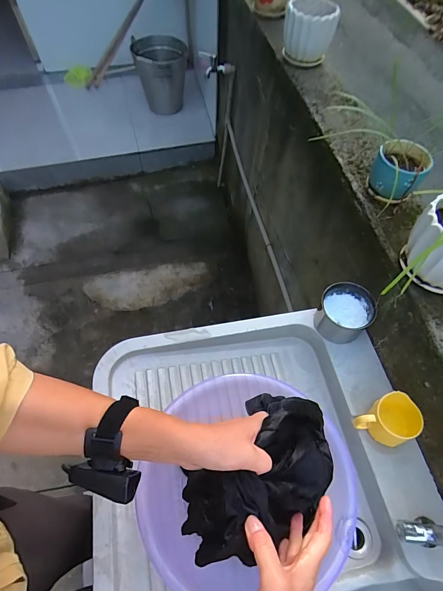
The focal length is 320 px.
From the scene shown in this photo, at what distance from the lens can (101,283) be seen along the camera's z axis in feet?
5.321

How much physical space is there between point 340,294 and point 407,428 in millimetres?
288

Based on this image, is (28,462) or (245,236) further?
(245,236)

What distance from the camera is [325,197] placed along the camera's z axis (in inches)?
31.46

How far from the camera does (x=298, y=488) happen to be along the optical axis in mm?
361

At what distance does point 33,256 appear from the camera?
1.709 metres

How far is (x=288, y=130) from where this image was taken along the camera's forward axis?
38.36 inches

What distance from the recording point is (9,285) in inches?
63.72

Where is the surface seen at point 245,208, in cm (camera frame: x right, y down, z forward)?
(11.5, -40.5, 155.4)

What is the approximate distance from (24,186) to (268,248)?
142.6cm

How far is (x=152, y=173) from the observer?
194.1 cm

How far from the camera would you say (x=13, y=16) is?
204.2 centimetres

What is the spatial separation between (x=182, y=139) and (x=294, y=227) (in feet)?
4.026

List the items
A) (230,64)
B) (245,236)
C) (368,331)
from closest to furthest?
(368,331) < (230,64) < (245,236)

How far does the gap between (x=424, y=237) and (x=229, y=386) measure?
385 mm

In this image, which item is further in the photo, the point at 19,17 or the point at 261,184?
the point at 19,17

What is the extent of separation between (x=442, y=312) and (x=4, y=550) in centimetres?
70.8

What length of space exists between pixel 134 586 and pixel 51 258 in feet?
5.306

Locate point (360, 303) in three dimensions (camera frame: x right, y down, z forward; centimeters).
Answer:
(29.4, 1.9, 66.0)

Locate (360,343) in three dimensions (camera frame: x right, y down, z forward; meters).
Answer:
(0.292, 0.103, 0.649)

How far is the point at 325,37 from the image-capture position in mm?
941

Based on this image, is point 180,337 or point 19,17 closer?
point 180,337

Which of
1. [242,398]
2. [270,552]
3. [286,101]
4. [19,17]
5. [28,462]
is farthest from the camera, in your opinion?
[19,17]
